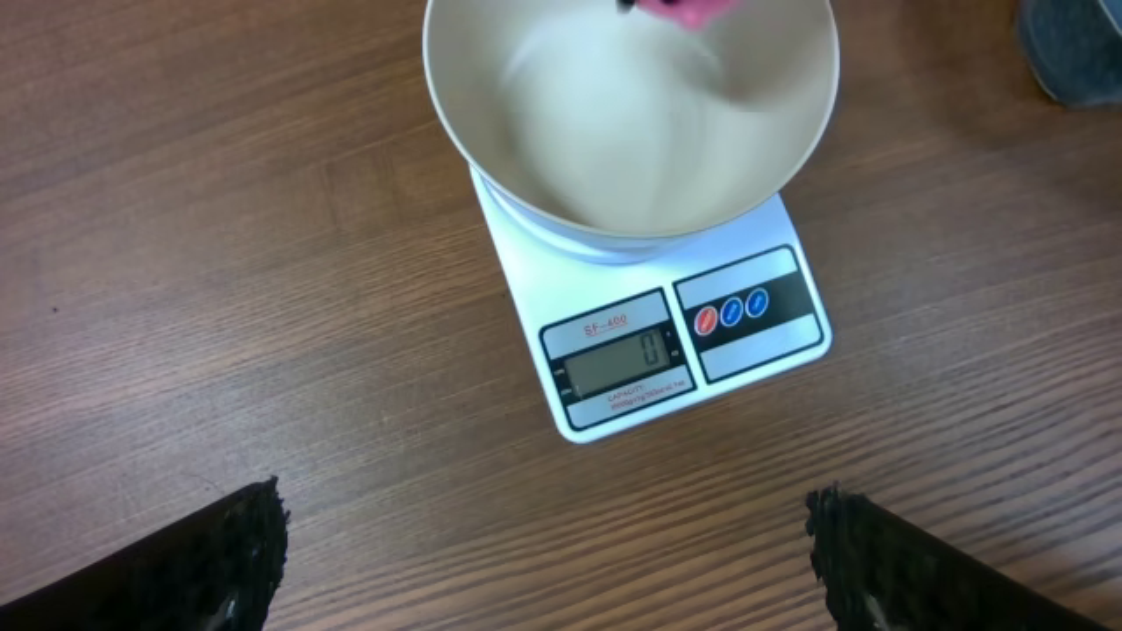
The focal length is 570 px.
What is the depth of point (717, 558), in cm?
29.2
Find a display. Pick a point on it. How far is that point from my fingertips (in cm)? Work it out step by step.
Where the fingertips would meet: at (557, 519), depth ≈ 9.5 cm
Display: at (628, 358), depth ≈ 28.9 cm
Ahead = object depth − fingertip depth = 28.9 − 9.5 = 19.4 cm
Right of the fingertips ≈ 3.4 cm
Down from the fingertips ≈ -1.3 cm
Straight-line distance = √(ahead² + right² + down²) = √(19.4² + 3.4² + (-1.3)²) = 19.7 cm
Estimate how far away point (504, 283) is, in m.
0.314
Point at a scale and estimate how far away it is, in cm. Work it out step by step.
Position in the image: (663, 330)
Edge pixels: (518, 311), (789, 220)
Span in the image = √((789 − 518)² + (311 − 220)²) = 286 px
Physical span ≈ 15.0 cm
Distance from the camera = focal length × physical span ÷ span in the image = 570 × 15.0 ÷ 286 = 29.9 cm
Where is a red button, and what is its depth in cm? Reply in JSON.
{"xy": [707, 316], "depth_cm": 29.3}
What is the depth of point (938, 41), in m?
0.347
